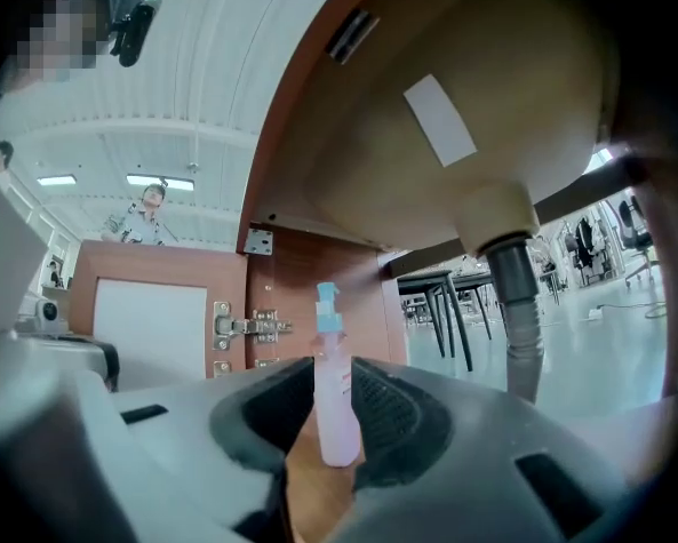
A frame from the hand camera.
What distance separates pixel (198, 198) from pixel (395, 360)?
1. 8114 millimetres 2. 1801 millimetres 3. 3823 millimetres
3
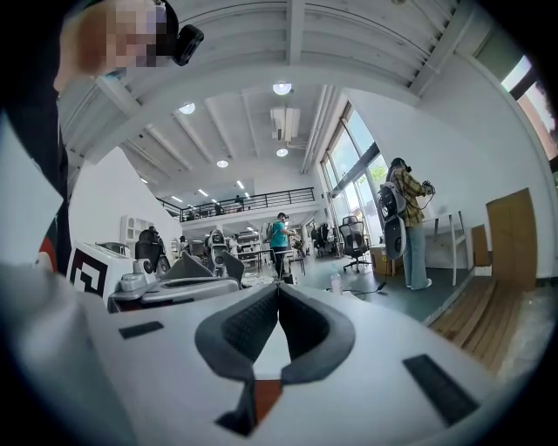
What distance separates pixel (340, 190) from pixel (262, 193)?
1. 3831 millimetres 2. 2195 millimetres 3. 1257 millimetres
1
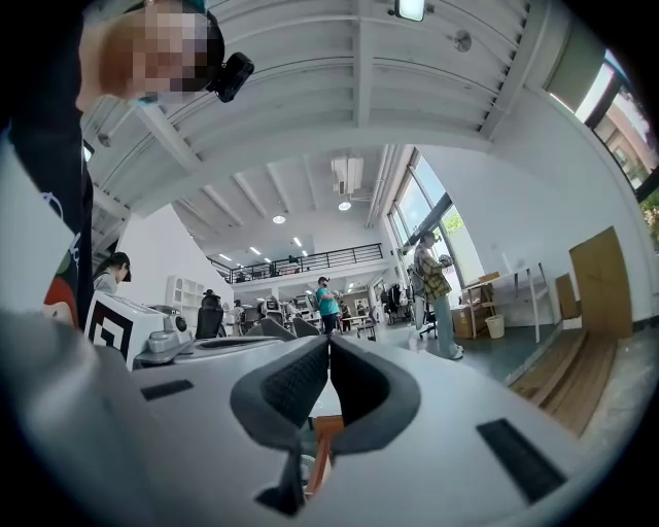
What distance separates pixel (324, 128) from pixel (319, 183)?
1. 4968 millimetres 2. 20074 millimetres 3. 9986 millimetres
1
